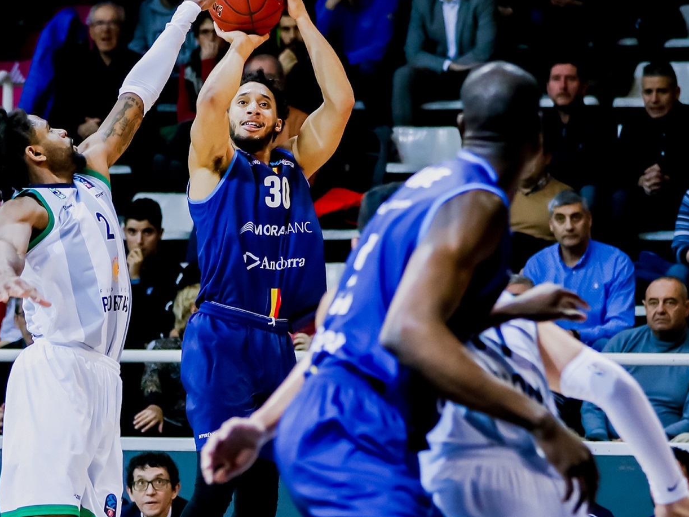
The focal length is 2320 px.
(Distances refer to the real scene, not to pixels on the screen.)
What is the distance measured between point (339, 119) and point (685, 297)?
141 inches

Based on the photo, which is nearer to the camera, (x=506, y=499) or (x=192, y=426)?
(x=506, y=499)

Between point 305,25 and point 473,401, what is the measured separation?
226 inches

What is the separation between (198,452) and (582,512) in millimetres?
4983

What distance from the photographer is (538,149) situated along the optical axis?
16.6 feet

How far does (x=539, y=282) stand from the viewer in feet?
45.9

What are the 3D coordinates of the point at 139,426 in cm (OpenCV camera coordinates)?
(-115, 94, 1303)

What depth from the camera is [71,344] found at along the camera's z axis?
8788mm

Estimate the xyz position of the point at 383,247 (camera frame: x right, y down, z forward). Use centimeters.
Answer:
(8, -2, 491)

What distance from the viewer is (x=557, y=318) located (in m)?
5.14

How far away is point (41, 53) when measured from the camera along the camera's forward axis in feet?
57.8

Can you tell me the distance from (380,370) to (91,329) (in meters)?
4.11

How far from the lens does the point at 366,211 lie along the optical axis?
245 inches

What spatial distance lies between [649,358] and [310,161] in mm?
2239

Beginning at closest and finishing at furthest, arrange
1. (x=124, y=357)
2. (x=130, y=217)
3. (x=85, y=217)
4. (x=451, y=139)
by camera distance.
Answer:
1. (x=85, y=217)
2. (x=124, y=357)
3. (x=130, y=217)
4. (x=451, y=139)

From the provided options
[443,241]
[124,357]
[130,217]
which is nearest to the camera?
[443,241]

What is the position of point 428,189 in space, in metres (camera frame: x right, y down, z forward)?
(0.18, -0.15, 4.87)

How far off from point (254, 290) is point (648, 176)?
661 centimetres

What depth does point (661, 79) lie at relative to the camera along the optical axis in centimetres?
1581

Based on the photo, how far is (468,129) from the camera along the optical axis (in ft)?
16.4

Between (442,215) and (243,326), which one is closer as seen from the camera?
(442,215)

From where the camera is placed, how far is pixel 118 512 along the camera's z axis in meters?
8.95

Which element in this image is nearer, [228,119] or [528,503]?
[528,503]
